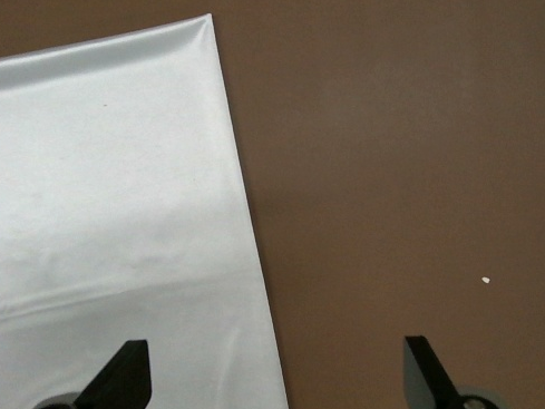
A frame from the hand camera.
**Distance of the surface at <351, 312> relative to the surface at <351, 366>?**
about 0.075m

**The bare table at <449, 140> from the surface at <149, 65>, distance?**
about 0.401m

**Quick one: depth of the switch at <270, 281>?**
switch not visible

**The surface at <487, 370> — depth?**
about 0.576m

